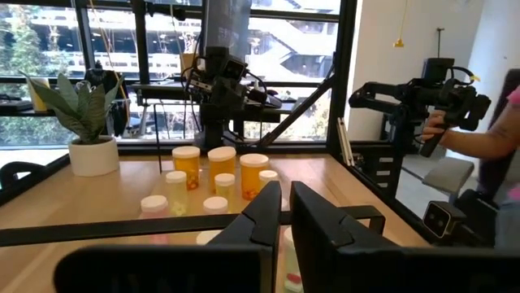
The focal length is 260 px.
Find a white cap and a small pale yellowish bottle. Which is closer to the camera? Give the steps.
White cap: at (215, 203), depth ~ 28.6 cm
Small pale yellowish bottle: at (175, 177), depth ~ 35.4 cm
Depths: 28.6 < 35.4
Answer: white cap
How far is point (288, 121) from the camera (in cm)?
76.5
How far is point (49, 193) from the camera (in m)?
0.51
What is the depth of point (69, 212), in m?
0.45
